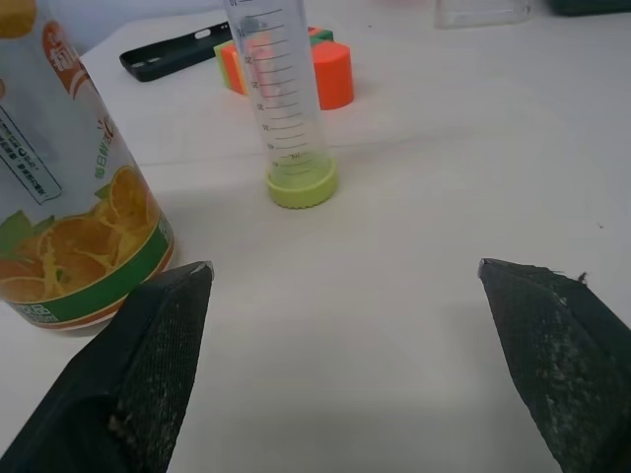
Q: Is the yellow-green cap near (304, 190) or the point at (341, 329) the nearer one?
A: The point at (341, 329).
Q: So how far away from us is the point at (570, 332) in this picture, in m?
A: 0.066 m.
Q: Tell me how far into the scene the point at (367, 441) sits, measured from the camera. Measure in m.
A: 0.106 m.
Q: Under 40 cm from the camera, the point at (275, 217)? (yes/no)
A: Yes.
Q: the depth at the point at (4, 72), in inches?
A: 4.0 in.
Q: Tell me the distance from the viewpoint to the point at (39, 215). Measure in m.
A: 0.118 m.
